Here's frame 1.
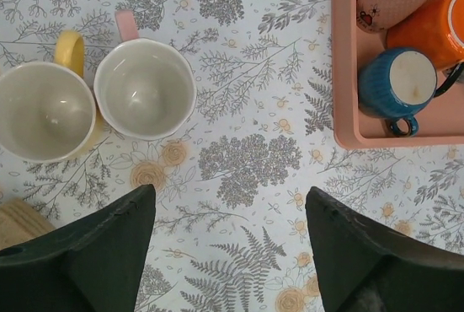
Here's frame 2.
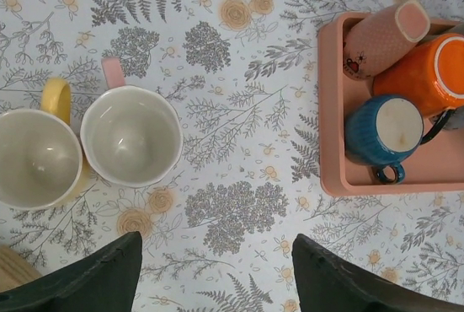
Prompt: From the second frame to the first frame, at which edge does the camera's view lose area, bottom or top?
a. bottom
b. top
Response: b. top

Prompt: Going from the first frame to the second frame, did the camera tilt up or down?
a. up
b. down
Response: a. up

